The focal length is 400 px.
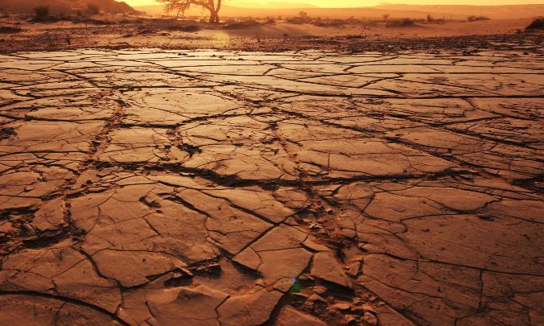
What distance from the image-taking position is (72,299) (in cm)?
131

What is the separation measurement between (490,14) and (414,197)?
4918cm

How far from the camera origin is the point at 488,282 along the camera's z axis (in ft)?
4.82

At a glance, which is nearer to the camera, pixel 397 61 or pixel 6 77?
pixel 6 77

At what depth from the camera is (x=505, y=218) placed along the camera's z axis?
6.06 feet

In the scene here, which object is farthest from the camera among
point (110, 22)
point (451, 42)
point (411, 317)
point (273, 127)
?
point (110, 22)

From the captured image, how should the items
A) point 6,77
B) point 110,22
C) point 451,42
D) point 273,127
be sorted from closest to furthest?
point 273,127, point 6,77, point 451,42, point 110,22

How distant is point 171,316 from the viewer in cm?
127

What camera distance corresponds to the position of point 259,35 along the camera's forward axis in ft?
40.3

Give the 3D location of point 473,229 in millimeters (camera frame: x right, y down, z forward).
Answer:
(828, 260, 1763)

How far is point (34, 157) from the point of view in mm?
2280

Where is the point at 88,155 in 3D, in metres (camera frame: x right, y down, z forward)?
(-1.10, -0.05, 2.32)

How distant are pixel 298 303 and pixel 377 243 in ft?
1.51

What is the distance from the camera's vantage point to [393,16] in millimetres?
30512

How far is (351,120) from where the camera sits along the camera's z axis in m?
3.14

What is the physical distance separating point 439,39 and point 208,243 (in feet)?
32.4

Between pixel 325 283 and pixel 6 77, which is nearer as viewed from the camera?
pixel 325 283

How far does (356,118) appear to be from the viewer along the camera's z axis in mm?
3185

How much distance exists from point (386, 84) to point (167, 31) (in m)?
9.59

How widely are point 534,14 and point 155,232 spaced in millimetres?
44596

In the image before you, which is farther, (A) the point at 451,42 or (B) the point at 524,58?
(A) the point at 451,42

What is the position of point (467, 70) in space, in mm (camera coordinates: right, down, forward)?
(2493, -1215, 5208)

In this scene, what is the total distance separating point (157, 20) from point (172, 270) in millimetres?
18416
